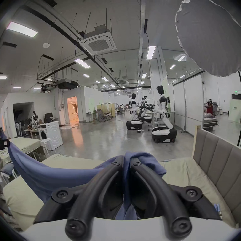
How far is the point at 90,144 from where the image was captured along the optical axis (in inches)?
111.14

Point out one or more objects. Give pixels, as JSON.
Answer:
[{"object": "padded headboard", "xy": [229, 164]}]

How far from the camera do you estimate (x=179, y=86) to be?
279.7 centimetres

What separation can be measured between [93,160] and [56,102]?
7956 millimetres

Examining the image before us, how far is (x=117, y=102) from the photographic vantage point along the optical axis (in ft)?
26.521

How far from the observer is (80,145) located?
2.690 m

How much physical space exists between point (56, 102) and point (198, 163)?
9040mm

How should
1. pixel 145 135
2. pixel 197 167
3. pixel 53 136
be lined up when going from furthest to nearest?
pixel 145 135, pixel 53 136, pixel 197 167

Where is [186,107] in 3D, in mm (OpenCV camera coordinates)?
(2259, -470, 2476)

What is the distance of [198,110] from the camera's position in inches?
70.39

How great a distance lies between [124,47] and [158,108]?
5441 millimetres

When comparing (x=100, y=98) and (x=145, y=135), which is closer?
(x=145, y=135)

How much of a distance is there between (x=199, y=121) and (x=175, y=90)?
196.0 centimetres

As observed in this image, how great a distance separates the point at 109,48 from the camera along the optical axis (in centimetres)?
256.4

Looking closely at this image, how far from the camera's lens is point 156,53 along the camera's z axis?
4.814m

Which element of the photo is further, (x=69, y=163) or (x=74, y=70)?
(x=74, y=70)

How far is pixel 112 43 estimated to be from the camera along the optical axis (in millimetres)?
2311

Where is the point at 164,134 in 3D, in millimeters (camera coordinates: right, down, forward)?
(1145, 361, 2126)
